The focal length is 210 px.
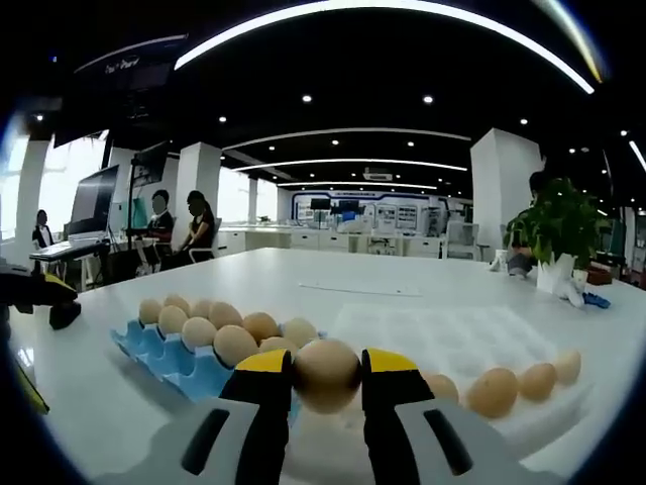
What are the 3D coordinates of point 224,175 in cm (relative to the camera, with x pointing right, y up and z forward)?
(-300.2, 222.5, 548.8)

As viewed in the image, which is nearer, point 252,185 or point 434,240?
point 434,240

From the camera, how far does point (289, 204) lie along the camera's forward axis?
630.1cm

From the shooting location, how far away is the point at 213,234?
6.997 feet

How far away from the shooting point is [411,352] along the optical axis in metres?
0.19

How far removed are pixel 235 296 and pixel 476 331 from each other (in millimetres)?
445

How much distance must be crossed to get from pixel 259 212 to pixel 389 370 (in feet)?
20.87

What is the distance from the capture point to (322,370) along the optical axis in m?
0.09

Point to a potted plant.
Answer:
(558,227)

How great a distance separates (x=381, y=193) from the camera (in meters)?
5.93

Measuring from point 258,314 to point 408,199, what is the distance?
20.642 ft

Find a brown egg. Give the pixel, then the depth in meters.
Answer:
(326, 378), 0.091 meters

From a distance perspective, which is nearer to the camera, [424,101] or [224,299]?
[224,299]

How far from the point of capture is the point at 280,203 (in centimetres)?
623.8

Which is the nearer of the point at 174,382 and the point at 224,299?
the point at 174,382

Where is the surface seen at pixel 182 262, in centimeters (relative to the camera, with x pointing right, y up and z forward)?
(-156.1, -12.1, 192.4)

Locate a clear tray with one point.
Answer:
[444,338]

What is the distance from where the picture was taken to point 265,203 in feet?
19.82

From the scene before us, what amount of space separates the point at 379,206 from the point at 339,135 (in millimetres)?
2544

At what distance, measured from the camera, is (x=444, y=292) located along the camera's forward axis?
473 mm

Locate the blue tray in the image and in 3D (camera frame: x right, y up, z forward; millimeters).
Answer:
(166,356), at (-156, -102, 144)
